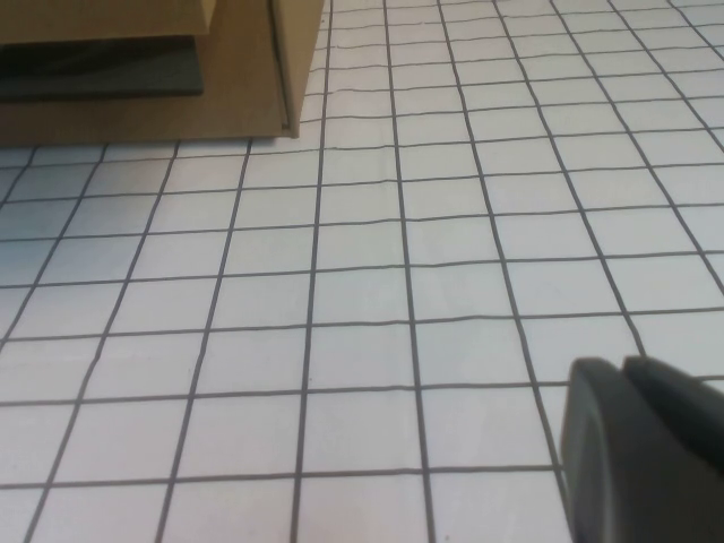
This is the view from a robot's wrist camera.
1. Looking at this photo, what's the depth of the box at x=171, y=79? Measure in inches. A rough figure will do.
16
2. Judging from the image, how far is the box at x=171, y=79 from the spot at pixel x=71, y=146? Measure in inches. A rough figure will do.
3
3. Please tell me the depth of the spot at pixel x=216, y=421 as seen from the camera. Measure in inches. A rough figure will do.
11
4. How far is the spot at pixel x=71, y=146 beyond the spot at pixel x=656, y=239 as seen from the camera? Measure in inches. A rough figure will do.
4
5. I want to know how far the spot at pixel x=596, y=52 is from the camera. Measure in inches. A rough figure will do.
20
6. The spot at pixel x=377, y=201 is how far from the camera? Measure in inches. A rough figure will do.
15
7. How far does the spot at pixel x=641, y=241 lie from the point of view of this shot? Measure in inches. A rough figure will do.
13
8. From where this photo was taken, how far away is the spot at pixel x=467, y=33? Measure in inches. A rough figure will do.
21
